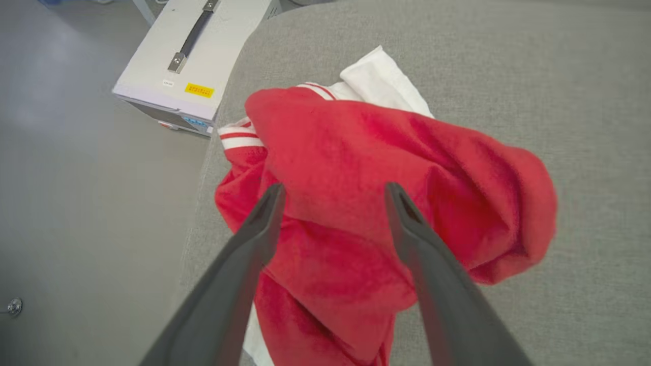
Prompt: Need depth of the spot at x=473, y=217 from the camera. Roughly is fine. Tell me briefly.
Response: About 11 cm.

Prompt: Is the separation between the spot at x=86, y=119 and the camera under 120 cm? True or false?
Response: True.

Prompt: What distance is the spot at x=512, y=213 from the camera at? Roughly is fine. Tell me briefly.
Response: Roughly 10 cm from the viewpoint.

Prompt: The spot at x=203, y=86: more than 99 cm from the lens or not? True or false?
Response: False.

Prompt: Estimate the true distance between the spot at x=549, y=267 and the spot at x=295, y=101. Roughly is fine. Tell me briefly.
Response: It comes to 19 cm.

